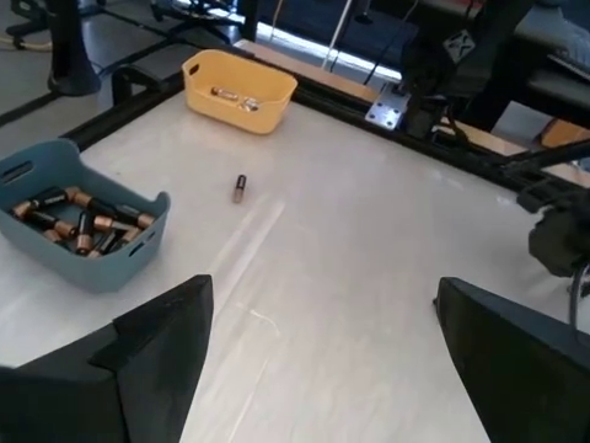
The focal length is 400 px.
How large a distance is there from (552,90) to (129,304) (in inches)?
37.91

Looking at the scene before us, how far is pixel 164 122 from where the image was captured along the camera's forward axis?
1.812ft

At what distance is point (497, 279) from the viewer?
18.98 inches

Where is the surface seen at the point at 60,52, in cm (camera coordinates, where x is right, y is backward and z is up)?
(-123.5, -204.0, 89.2)

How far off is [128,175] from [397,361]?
0.355m

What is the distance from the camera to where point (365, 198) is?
1.758 ft

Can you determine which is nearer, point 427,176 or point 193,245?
point 193,245

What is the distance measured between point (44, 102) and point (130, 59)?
708 millimetres

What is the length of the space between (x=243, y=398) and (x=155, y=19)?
3411 millimetres

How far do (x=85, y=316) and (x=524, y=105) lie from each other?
984 mm

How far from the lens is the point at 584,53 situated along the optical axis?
3.158ft

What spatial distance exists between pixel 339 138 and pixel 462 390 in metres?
0.399

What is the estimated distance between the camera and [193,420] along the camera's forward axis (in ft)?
0.952

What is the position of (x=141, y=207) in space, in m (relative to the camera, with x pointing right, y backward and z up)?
(-0.149, -0.380, 0.014)

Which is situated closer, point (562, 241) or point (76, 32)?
point (562, 241)

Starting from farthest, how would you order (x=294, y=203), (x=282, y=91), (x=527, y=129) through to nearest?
(x=527, y=129) → (x=282, y=91) → (x=294, y=203)

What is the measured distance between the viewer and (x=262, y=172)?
0.524m

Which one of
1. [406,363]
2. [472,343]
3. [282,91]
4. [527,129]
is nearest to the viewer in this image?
[472,343]

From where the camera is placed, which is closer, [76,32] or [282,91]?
[282,91]

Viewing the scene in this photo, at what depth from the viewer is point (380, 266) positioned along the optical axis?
17.74 inches

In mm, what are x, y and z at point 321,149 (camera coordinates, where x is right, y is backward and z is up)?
(39, -596, 107)

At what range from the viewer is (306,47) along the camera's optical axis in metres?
2.658

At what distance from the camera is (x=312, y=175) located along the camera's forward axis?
1.788 feet
